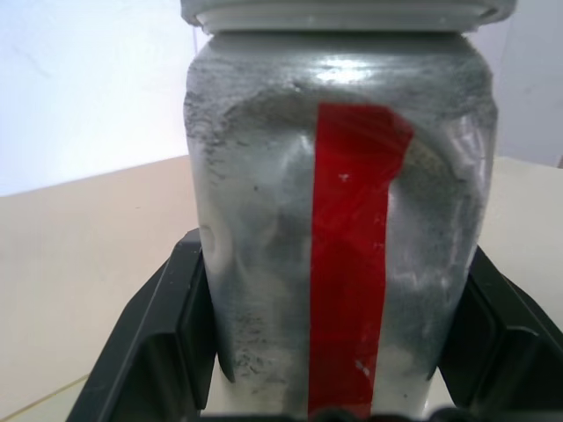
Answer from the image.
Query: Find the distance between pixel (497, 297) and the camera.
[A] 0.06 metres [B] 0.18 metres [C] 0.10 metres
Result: A
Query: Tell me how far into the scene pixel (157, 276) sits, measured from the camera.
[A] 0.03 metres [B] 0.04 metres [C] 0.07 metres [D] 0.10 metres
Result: C
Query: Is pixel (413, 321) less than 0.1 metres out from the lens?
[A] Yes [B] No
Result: A
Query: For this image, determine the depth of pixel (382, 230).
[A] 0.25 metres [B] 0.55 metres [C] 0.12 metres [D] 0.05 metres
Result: D
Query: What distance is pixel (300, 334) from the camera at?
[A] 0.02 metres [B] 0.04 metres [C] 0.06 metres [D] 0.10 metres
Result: C
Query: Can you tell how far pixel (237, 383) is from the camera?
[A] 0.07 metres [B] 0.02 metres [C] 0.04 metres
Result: A
